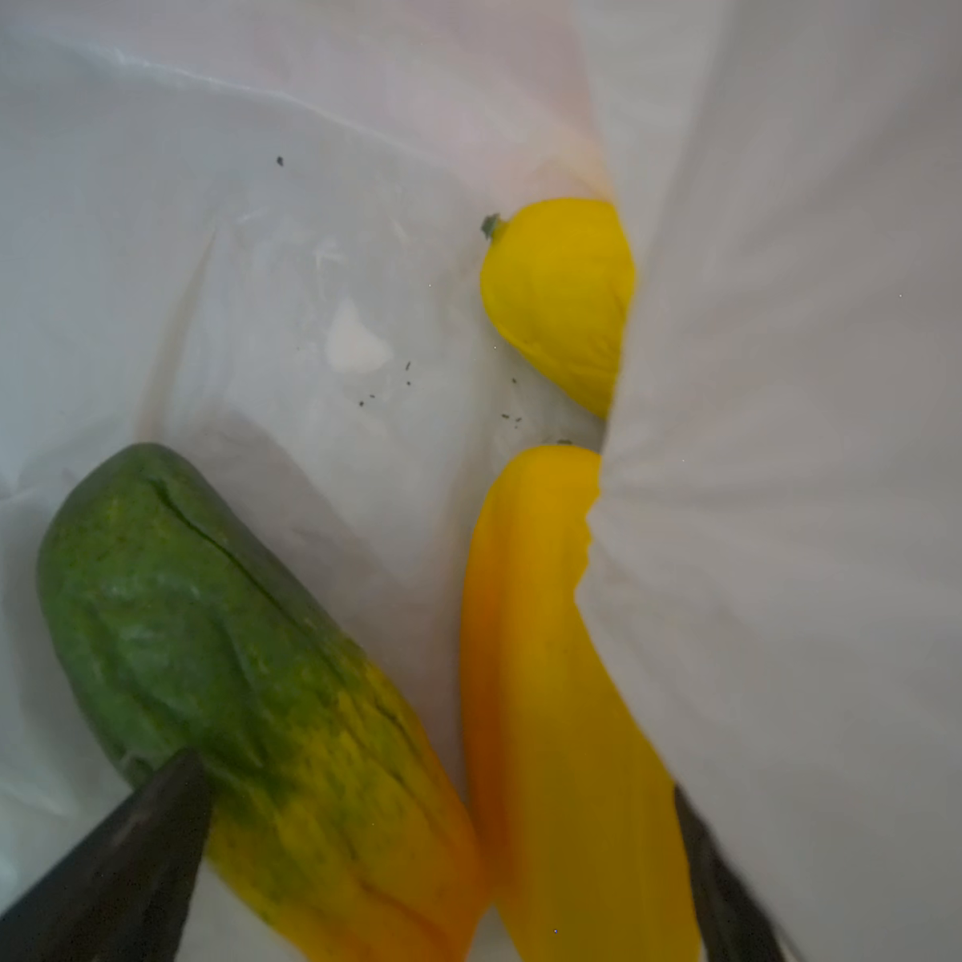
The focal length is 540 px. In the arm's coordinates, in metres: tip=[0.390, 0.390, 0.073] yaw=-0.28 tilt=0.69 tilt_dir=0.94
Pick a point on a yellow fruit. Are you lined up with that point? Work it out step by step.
Yellow fruit: at (559, 275)
Going straight down, the gripper lands at: (411, 748)
Gap right in the picture ≈ 0.041 m
Gap up in the picture ≈ 0.106 m
Picture right, in the arm's axes = (cos(yaw), sin(yaw)) = (cos(-0.28), sin(-0.28)) = (0.961, -0.276)
Picture up, in the arm's axes = (-sin(yaw), cos(yaw)) = (0.276, 0.961)
Move = gap right × picture right + gap up × picture up = 0.041 × (0.961, -0.276) + 0.106 × (0.276, 0.961) = (0.069, 0.091) m
Goal = tip + move = (0.390, 0.390) + (0.069, 0.091) = (0.459, 0.481) m
Length of the move = √(0.069² + 0.091²) = 0.114 m
Lined up (within 0.02 m)? 0.114 ≥ 0.02, so no
